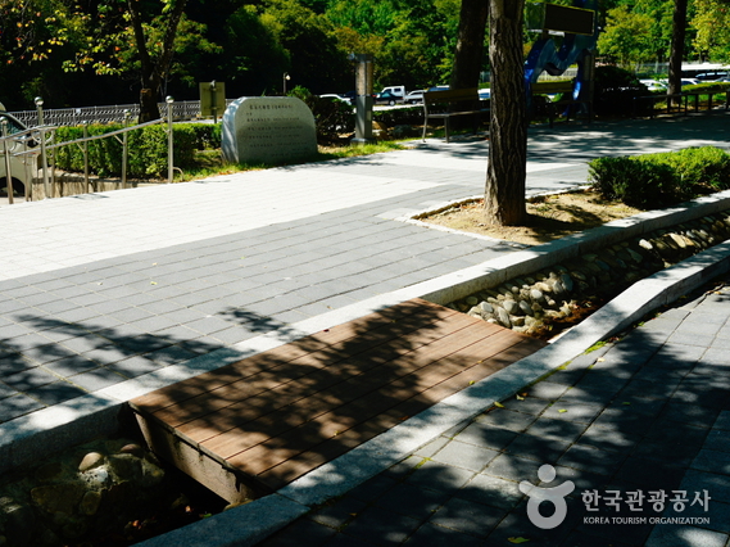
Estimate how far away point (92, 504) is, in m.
3.120
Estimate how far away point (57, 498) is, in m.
3.132
